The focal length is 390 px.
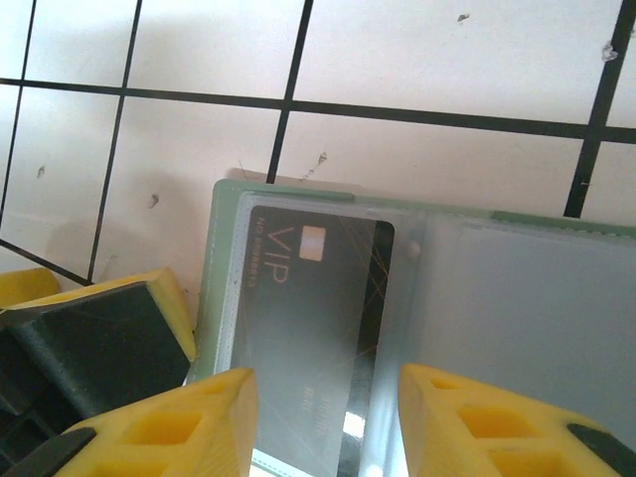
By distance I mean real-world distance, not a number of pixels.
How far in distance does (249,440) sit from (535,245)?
0.287 ft

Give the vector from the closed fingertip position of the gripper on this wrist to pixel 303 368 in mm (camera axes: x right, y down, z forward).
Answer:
(-7, 8, 40)

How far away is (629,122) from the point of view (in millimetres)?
100

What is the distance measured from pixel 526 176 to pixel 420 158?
3.1 cm

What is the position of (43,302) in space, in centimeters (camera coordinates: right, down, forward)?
(-8.1, 1.8, 11.5)

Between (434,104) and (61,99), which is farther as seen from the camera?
(61,99)

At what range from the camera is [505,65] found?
0.374 feet

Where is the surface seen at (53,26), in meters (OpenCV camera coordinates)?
(-0.154, -0.126, 0.227)

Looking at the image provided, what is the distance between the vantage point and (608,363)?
0.096 metres

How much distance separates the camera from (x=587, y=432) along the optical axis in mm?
60

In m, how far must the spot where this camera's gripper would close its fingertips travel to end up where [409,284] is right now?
0.042

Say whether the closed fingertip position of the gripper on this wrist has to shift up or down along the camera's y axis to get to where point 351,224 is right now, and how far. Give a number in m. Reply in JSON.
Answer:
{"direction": "up", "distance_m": 0.040}

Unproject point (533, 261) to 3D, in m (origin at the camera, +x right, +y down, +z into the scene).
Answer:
(0.058, 0.005, 0.105)

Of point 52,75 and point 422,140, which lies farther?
point 52,75

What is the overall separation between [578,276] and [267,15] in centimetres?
14.3

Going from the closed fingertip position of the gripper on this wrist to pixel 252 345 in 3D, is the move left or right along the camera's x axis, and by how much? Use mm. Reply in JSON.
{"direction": "left", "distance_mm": 26}

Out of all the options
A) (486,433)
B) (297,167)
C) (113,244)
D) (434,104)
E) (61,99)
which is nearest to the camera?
(486,433)

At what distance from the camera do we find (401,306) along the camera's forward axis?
118 mm

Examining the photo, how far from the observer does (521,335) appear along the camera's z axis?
0.105m

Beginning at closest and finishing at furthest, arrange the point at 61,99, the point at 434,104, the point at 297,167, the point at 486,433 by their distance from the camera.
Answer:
the point at 486,433 < the point at 434,104 < the point at 297,167 < the point at 61,99

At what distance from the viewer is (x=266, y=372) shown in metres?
0.141

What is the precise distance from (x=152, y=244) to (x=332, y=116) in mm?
103

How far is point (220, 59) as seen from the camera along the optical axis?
0.166 m

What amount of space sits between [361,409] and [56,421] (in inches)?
3.36

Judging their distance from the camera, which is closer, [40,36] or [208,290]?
[208,290]

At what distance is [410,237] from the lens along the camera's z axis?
120 mm

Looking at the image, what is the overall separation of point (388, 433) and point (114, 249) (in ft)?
0.503
